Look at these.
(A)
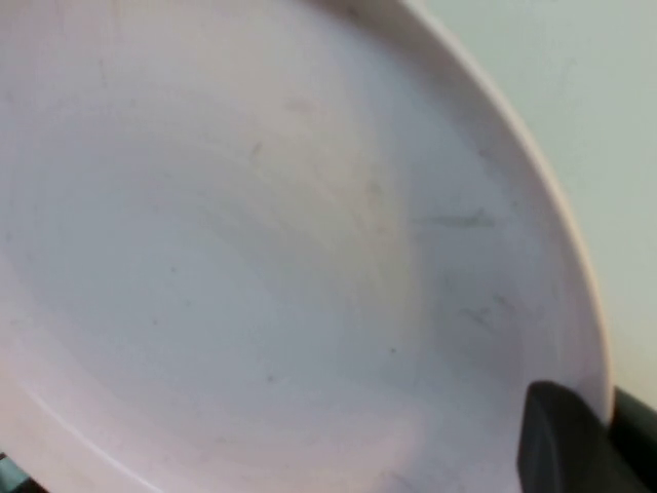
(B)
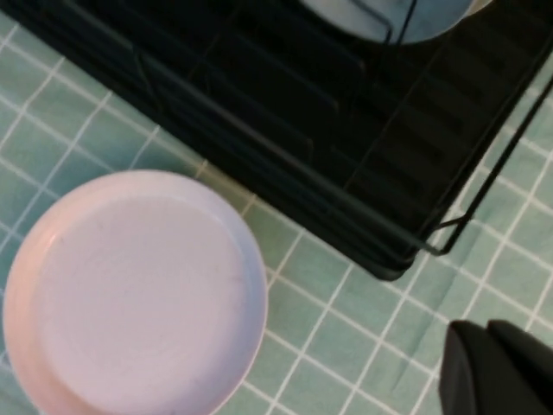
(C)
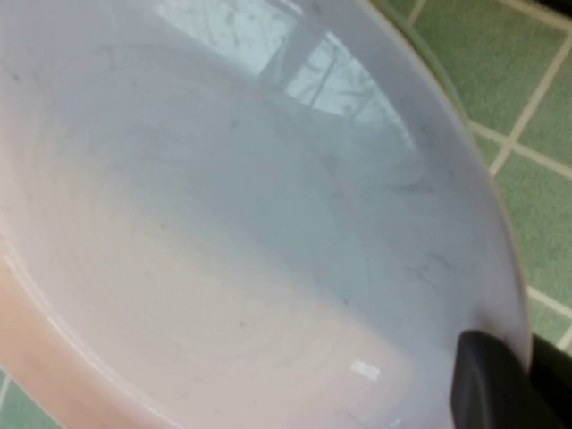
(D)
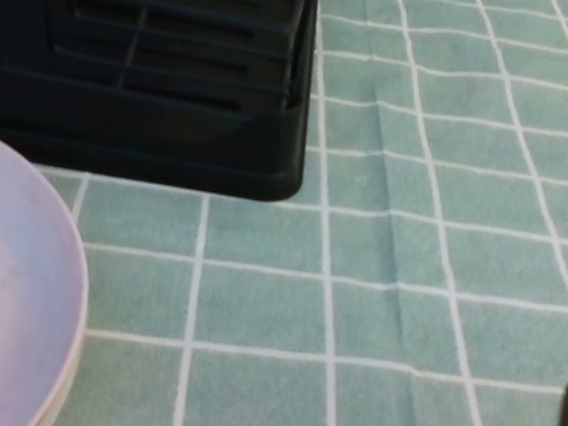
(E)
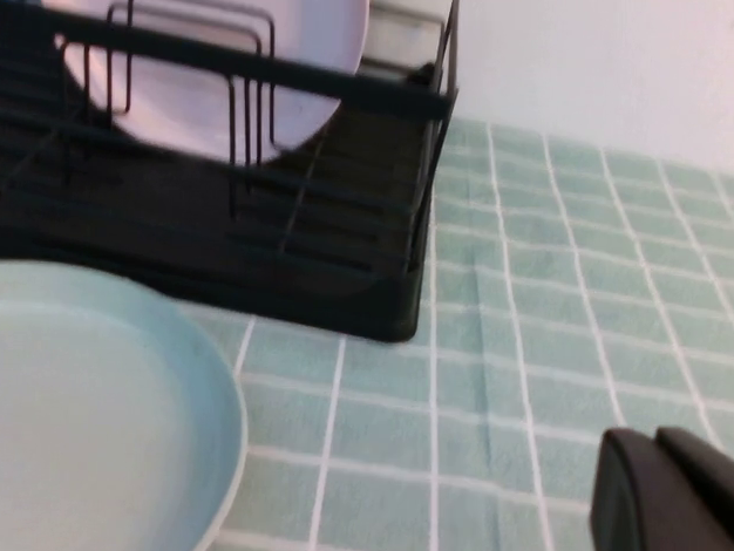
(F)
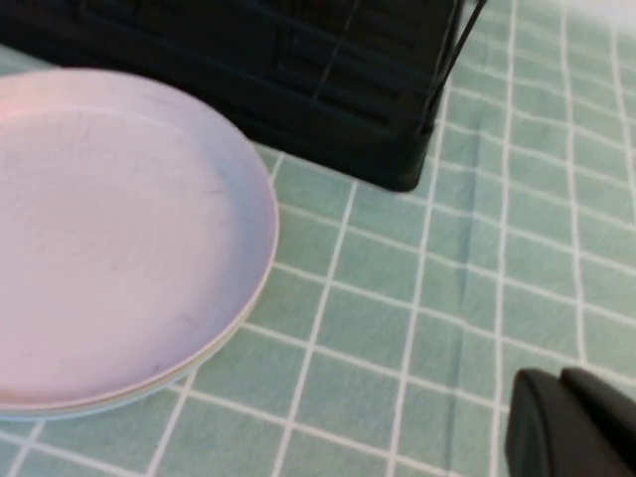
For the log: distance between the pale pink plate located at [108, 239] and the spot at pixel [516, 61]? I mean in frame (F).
15.1 in

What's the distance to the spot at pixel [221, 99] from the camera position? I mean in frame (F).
14.9 in

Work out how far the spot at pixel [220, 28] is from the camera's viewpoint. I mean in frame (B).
17.9 in

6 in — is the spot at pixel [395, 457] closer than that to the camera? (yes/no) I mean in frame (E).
no

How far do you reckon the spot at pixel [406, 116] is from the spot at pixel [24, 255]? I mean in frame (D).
8.6 in

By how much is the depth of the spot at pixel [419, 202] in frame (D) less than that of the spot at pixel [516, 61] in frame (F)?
4.6 in

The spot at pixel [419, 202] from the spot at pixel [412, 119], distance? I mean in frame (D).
2.6 in

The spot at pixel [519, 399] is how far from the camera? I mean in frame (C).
3.4 in

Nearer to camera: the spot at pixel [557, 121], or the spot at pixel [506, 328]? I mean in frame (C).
the spot at pixel [506, 328]

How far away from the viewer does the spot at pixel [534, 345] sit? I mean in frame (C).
4.1 in

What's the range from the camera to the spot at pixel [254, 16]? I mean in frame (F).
17.1 in

